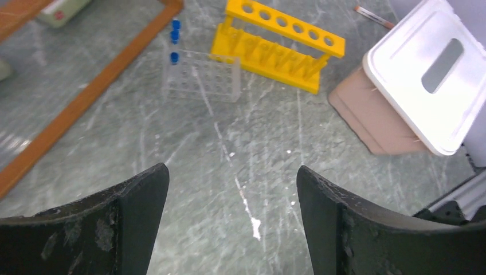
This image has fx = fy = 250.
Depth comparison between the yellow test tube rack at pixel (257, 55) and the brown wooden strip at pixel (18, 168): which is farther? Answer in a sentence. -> Of the yellow test tube rack at pixel (257, 55) and the brown wooden strip at pixel (18, 168), the one farther from the camera is the yellow test tube rack.
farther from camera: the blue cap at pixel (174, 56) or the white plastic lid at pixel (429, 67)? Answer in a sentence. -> Between the white plastic lid at pixel (429, 67) and the blue cap at pixel (174, 56), the one that lies farther from the camera is the white plastic lid.
